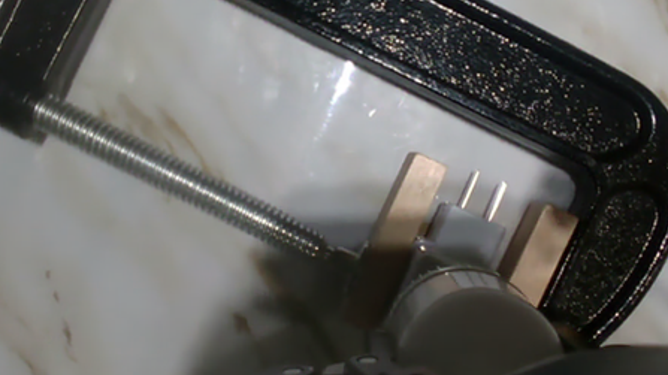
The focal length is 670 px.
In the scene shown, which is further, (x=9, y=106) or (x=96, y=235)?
(x=96, y=235)

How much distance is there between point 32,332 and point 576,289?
23.6cm

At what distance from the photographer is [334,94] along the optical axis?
294mm

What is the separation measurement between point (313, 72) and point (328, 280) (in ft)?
0.300

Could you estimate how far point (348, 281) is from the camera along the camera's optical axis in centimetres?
29.0

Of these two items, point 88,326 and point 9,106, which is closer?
point 9,106

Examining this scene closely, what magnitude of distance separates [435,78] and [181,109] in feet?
0.362

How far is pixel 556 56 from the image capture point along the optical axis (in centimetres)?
28.2

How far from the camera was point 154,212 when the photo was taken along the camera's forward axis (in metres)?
0.298

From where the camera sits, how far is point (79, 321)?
11.86 inches

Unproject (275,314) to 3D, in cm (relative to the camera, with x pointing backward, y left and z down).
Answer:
(-30.0, 2.6, 5.6)

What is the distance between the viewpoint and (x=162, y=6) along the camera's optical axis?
11.55 inches

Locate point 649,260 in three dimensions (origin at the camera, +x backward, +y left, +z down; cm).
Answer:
(-28.3, -13.3, 3.1)

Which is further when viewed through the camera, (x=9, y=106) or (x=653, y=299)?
(x=653, y=299)

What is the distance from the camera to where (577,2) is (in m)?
0.291

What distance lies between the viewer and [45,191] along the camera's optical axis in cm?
29.8

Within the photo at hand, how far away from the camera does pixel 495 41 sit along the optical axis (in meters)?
0.282

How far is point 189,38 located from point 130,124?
0.149 feet

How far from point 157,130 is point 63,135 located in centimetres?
3.8

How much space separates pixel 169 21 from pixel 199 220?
0.285ft

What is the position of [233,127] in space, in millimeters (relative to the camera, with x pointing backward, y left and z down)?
(-296, 44, -26)
